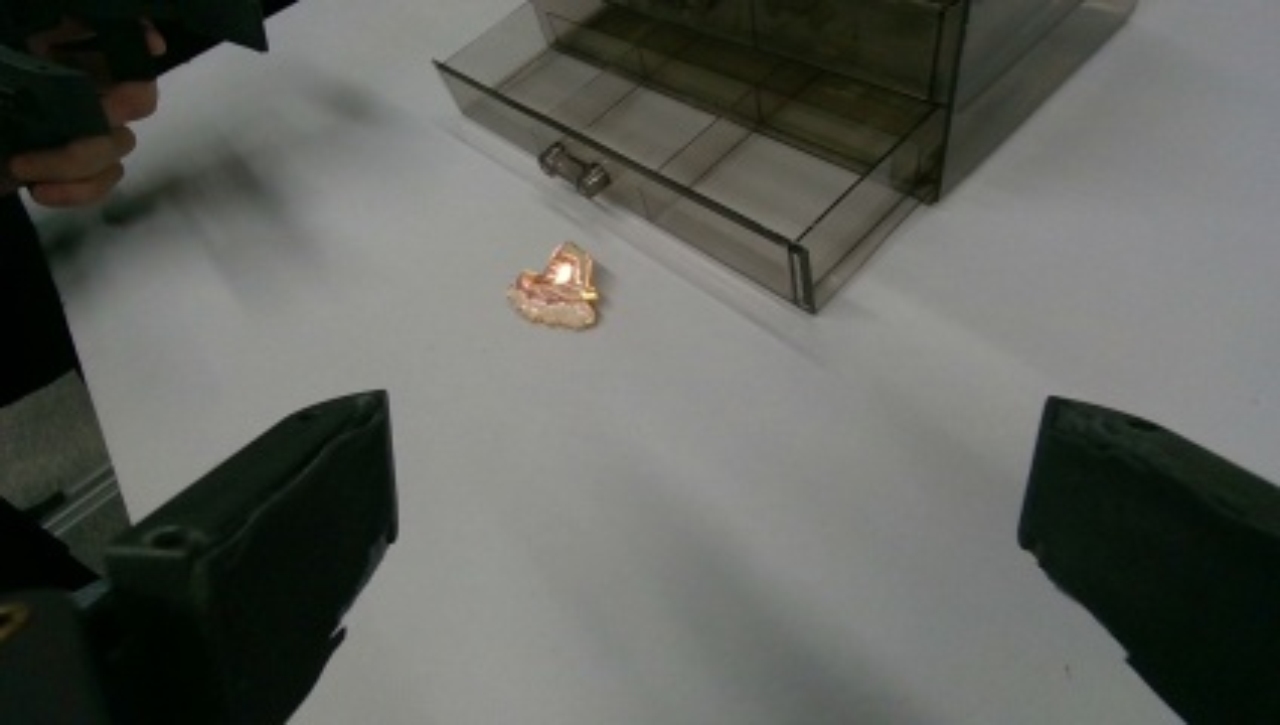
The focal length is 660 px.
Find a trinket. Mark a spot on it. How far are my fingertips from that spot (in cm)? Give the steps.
Where the fingertips would meet: pixel (690, 400), depth ~ 11.2 cm
Trinket: pixel (556, 285), depth ~ 24.0 cm
Forward = object depth - fingertip depth = 24.0 - 11.2 = 12.8 cm
Right of the fingertips ~ -3.9 cm
Down from the fingertips ~ -3.4 cm
Distance = sqrt(forward**2 + right**2 + down**2) = sqrt(12.8**2 + (-3.9)**2 + (-3.4)**2) = 13.8 cm
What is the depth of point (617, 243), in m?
0.257
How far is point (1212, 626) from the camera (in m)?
0.066
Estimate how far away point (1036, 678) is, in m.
0.142
